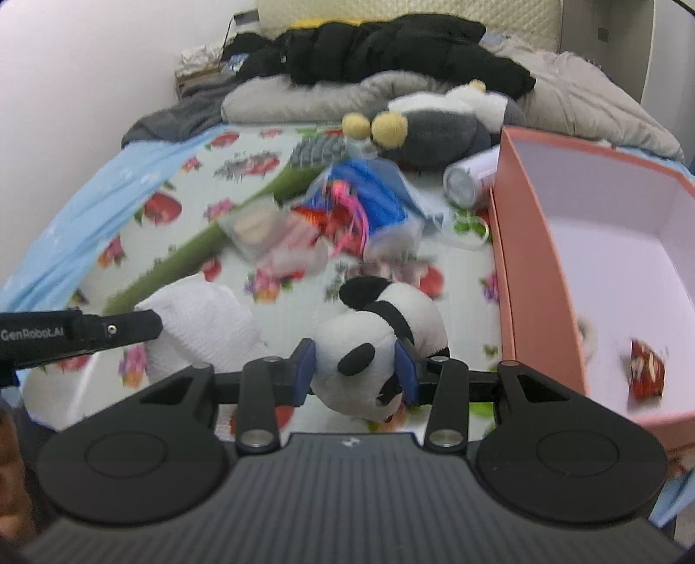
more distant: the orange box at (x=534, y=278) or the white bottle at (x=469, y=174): the white bottle
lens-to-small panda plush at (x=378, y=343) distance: 151 mm
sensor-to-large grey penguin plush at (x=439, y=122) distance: 391 mm
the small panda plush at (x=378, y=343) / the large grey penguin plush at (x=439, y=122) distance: 352 mm
